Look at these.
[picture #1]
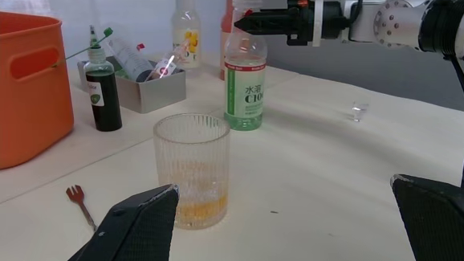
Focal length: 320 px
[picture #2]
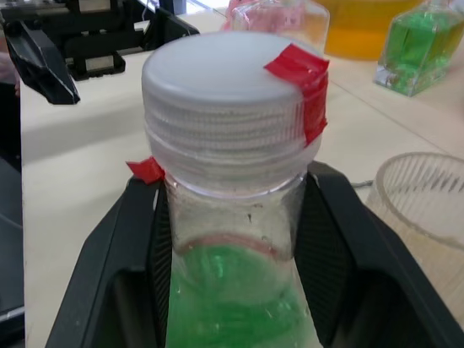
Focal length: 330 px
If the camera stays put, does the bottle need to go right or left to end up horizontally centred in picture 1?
Right.
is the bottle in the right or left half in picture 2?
Right.
